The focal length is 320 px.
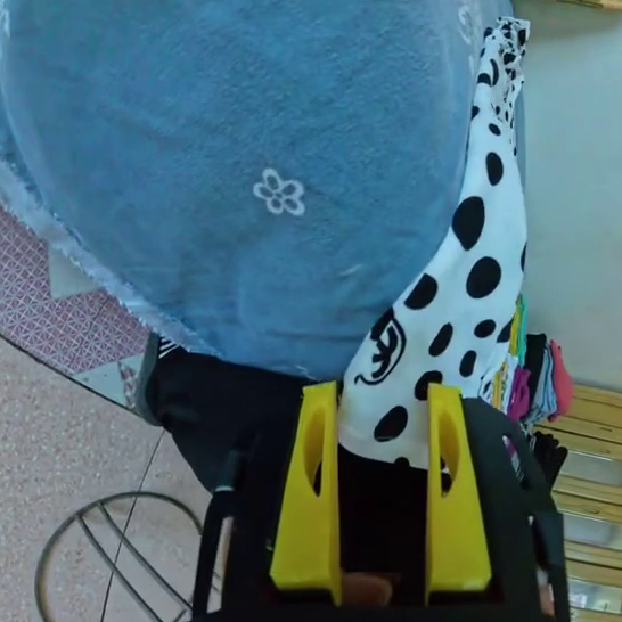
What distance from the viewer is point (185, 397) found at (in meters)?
0.392

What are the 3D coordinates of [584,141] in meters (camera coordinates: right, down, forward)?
(0.843, -0.651, 0.760)

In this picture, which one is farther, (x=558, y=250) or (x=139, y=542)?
(x=558, y=250)

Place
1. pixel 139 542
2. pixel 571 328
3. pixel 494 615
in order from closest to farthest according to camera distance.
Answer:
pixel 494 615
pixel 139 542
pixel 571 328

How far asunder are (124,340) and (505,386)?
0.992 meters

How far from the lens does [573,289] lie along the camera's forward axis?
3.997ft

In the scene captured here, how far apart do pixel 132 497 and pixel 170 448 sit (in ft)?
0.467

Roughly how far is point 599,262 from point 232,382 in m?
1.515

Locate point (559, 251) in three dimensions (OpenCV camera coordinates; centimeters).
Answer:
(104.2, -33.1, 112.4)

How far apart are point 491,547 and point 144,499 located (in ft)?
2.556

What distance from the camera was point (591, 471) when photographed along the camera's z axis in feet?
4.132

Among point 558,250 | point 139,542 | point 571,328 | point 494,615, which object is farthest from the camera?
point 571,328

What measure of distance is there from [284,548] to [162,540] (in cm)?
82.6

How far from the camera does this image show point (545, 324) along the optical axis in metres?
1.477

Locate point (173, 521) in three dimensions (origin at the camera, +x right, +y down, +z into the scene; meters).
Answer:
(-0.370, 0.482, 0.648)

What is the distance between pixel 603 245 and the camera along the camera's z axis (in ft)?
3.188

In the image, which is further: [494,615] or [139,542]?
[139,542]

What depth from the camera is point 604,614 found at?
65.5cm

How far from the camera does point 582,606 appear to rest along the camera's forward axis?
768mm

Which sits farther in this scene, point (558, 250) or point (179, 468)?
point (558, 250)

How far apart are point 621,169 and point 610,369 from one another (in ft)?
4.533

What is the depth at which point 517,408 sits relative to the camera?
82.2 centimetres

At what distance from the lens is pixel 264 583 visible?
5.2cm
